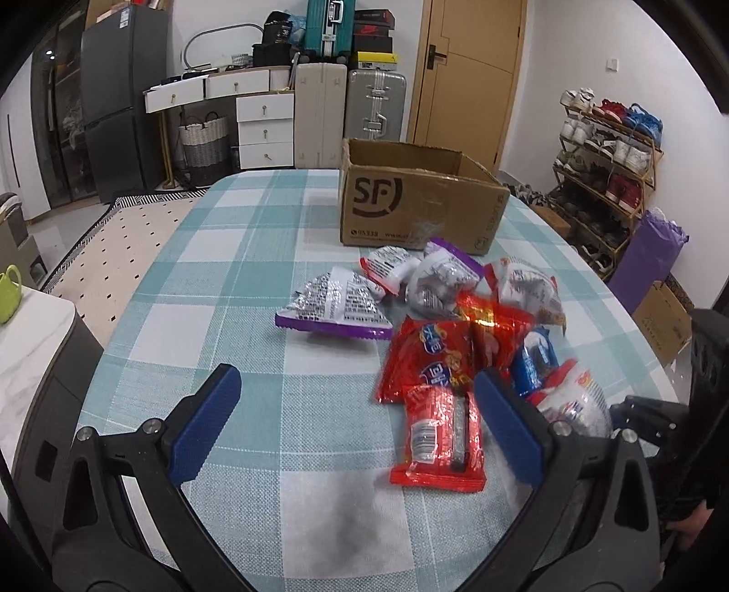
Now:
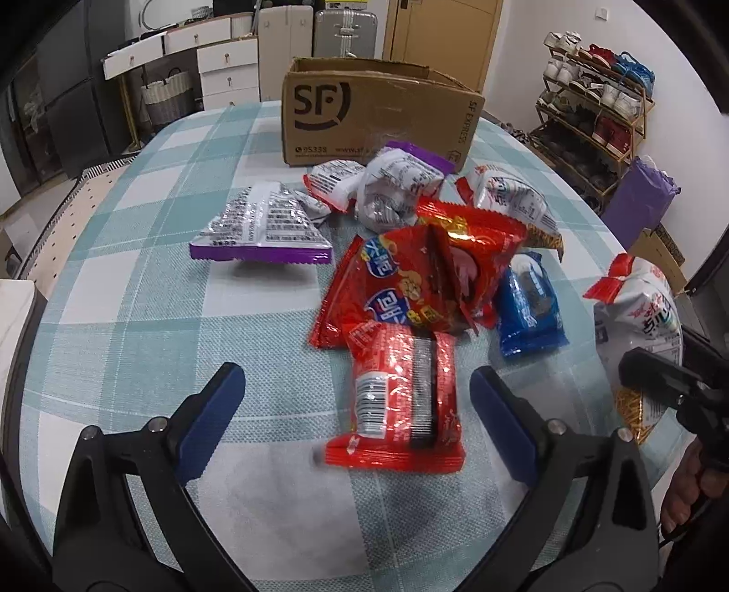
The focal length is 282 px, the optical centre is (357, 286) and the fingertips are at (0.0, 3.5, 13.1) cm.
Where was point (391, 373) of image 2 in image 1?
[439, 420]
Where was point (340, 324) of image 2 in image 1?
[400, 385]
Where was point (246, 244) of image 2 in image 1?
[327, 321]
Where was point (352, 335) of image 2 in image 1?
[409, 394]
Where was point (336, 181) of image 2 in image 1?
[390, 267]
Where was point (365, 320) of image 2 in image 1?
[419, 383]
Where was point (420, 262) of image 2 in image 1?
[462, 345]
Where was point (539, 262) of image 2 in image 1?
[546, 336]
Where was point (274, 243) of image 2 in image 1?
[350, 322]
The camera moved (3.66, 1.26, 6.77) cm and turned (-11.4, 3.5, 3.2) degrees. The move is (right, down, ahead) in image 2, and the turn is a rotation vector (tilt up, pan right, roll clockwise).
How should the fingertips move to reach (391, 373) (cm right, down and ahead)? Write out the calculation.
Match in image 1: (439, 420)
Lens distortion: too large to triangulate
Depth by eye ≈ 13.9 cm
Right of the camera ≈ 1.7 cm
Down from the camera ≈ 4.5 cm
Offset = (right, down, depth) − fingertips = (1.7, 4.5, 13.9) − (0.0, 3.5, 13.1) = (1.7, 1.0, 0.8) cm
If I closed now, would that point be between the fingertips? maybe
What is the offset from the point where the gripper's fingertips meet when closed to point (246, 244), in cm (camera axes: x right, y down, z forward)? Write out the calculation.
Match in image 1: (327, 321)
Lens distortion: too large to triangulate
Depth by eye ≈ 18.1 cm
Right of the camera ≈ -7.6 cm
Down from the camera ≈ -2.8 cm
Offset = (right, down, depth) − fingertips = (-7.6, -2.8, 18.1) − (0.0, 3.5, 13.1) = (-7.6, -6.3, 5.0) cm
If I closed now, would that point be between the fingertips? no
